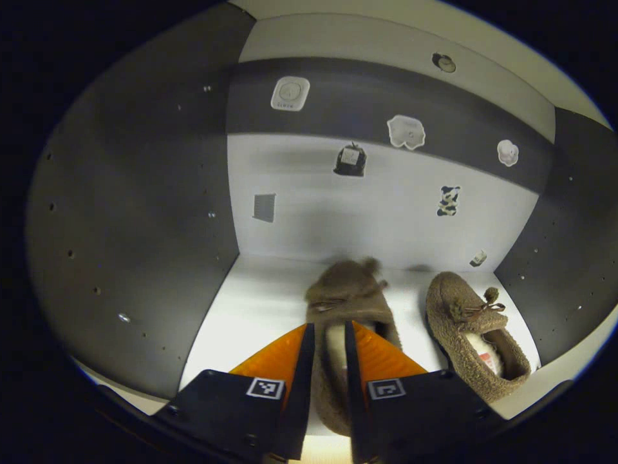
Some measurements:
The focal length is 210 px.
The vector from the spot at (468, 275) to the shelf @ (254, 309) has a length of 38 cm.
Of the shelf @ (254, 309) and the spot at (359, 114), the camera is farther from the shelf @ (254, 309).
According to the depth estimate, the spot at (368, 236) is 29 cm from the camera.
